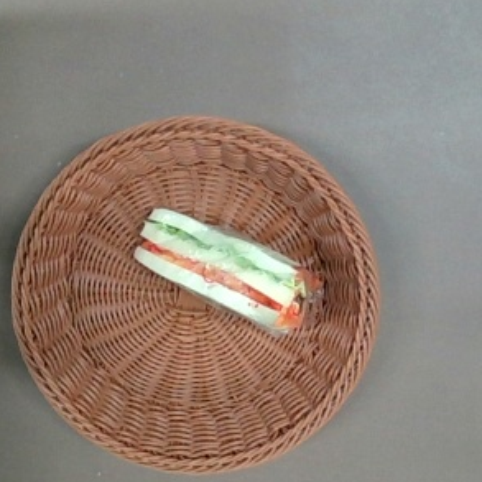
Operator: To fill a windowsill from end to end, which would you need a smaller number of, the sandwich or the basket at [160, 375]?
Robot: The basket
Operator: If a curtain were drawn across the photo starting from the right edge, would the basket at [160, 375] be hidden before the centre is?
Robot: No
